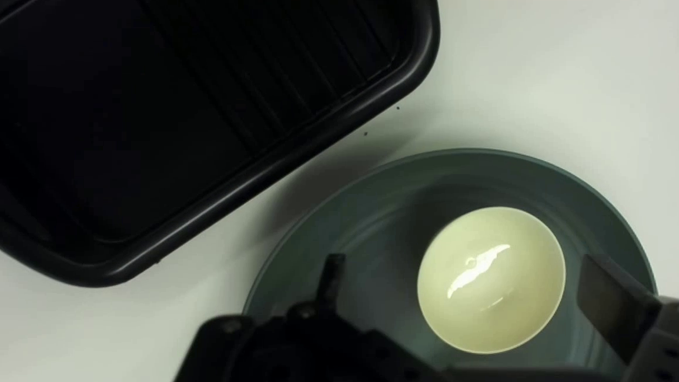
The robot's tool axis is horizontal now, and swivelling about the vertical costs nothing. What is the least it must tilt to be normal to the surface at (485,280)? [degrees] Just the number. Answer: 85
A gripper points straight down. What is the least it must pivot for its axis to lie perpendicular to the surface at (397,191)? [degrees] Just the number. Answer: 37
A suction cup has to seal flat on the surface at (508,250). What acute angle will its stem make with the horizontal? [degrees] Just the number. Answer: 71
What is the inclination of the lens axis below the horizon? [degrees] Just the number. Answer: 80
